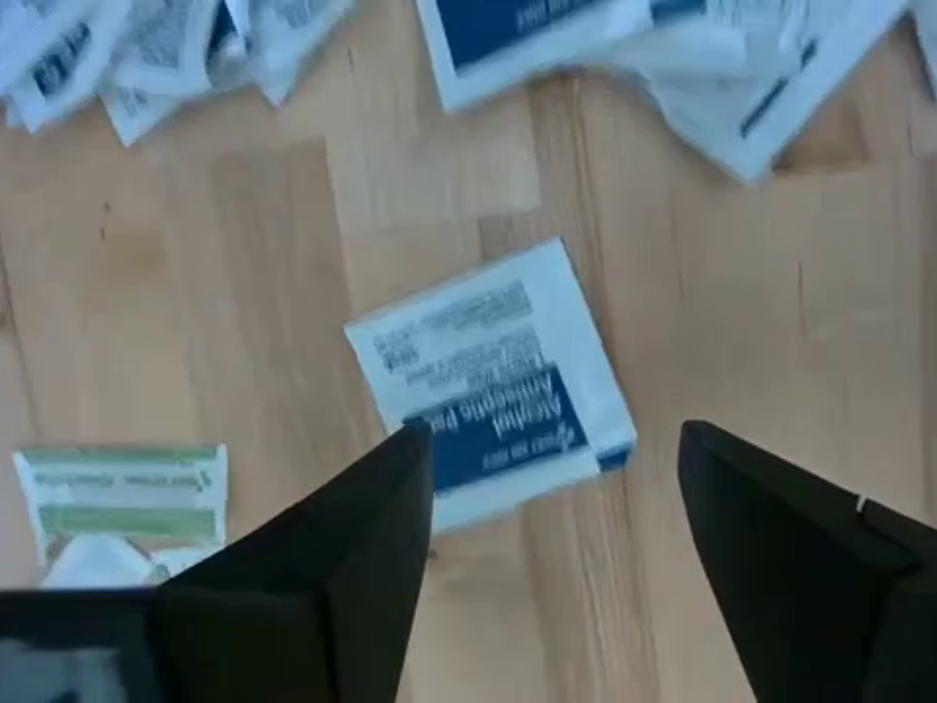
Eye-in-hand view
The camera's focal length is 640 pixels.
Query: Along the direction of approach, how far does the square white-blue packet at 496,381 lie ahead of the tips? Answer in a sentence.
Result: Along where the gripper points, the separation between its tips and the square white-blue packet at 496,381 is 1.1 in.
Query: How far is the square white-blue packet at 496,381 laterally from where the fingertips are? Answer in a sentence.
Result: The lateral move that lines the hand up with the square white-blue packet at 496,381 is 0.5 in to the left.
